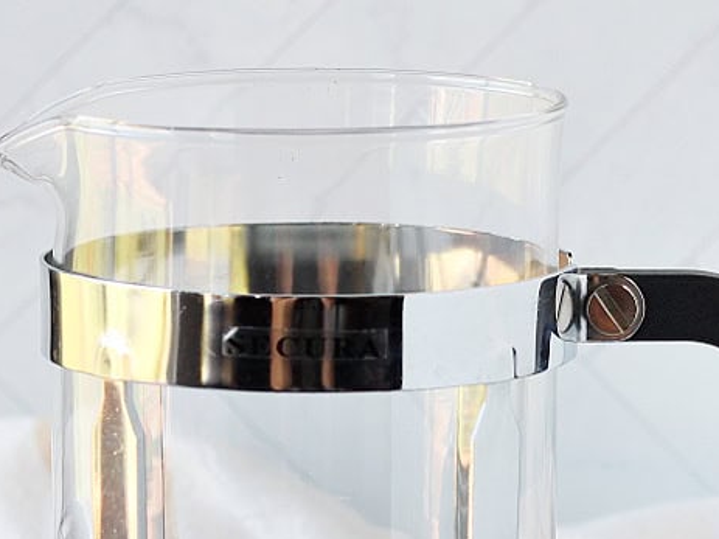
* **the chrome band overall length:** 9.5 centimeters
